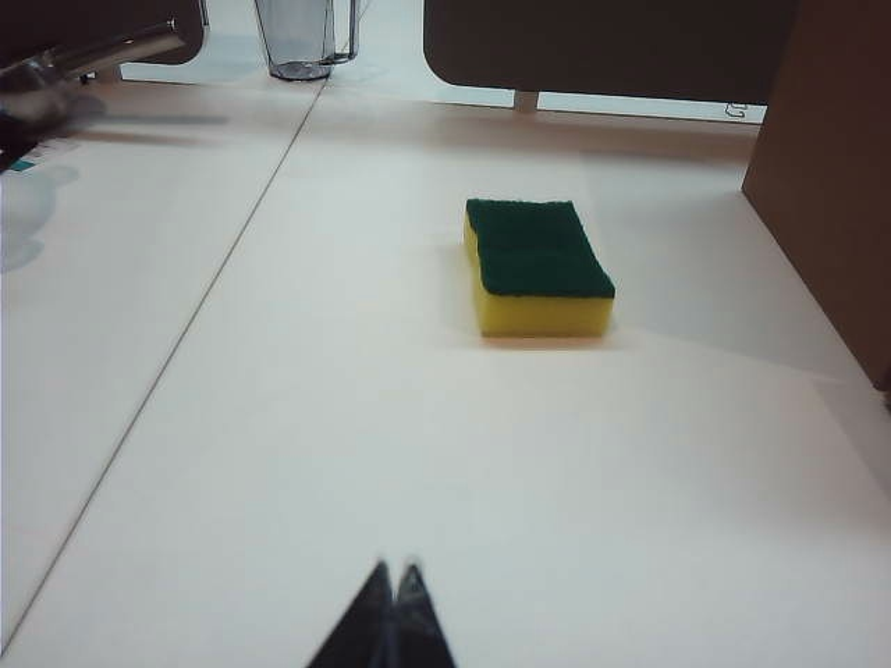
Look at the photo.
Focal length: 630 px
Input: Sideways distance, fingertips to the sponge located at [543, 284], in inches?
Output: right by 2.0
Input: By how much should the gripper move forward to bring its tips level with the sponge located at [543, 284], in inches? Digits only.
Output: 9.3
